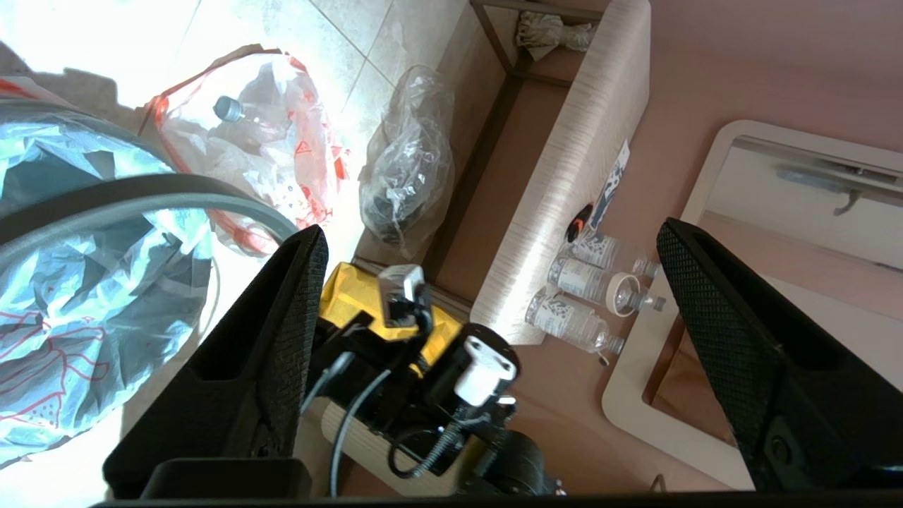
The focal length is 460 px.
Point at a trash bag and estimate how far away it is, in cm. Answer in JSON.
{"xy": [409, 178], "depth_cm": 86.2}
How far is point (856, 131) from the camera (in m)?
0.93
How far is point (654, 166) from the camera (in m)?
1.06
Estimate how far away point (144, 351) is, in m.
0.37
